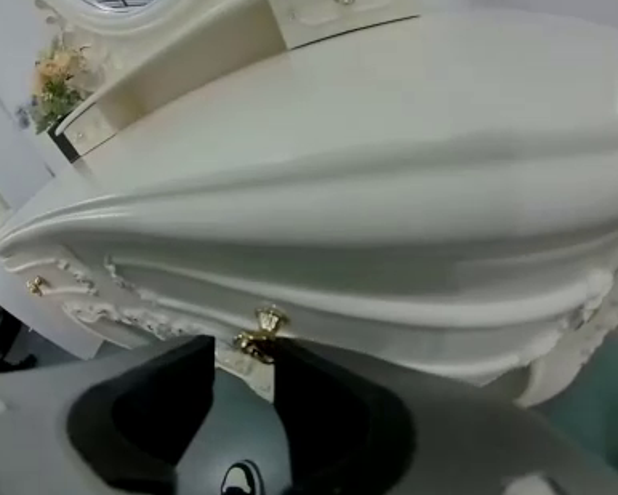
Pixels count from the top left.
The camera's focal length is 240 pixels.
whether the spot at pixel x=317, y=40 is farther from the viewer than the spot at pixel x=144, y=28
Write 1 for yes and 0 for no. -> 0
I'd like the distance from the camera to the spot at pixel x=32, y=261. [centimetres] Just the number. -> 19.7
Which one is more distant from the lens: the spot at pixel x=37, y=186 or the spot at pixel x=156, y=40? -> spot at pixel x=37, y=186
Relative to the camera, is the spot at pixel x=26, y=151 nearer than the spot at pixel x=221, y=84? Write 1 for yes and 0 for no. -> 0
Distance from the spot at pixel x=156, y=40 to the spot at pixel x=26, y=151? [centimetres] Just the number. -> 97.5
